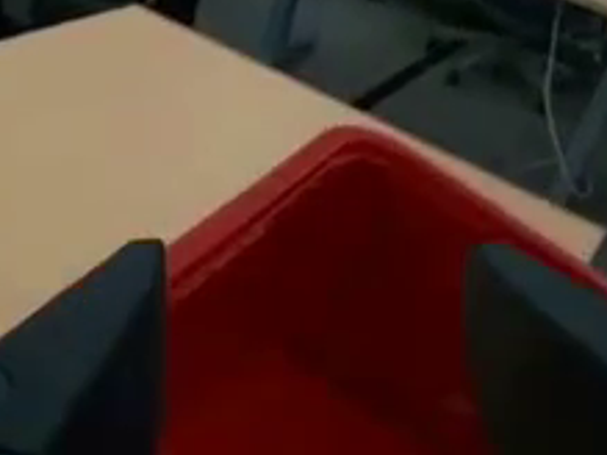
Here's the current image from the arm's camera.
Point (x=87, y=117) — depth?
100.7 centimeters
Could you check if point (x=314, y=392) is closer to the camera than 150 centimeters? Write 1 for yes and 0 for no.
1
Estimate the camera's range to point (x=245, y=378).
69.1 centimeters
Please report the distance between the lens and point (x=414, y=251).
64.2 centimeters
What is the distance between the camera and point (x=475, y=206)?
61.3 centimeters
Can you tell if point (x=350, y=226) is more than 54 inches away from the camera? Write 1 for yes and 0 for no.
0
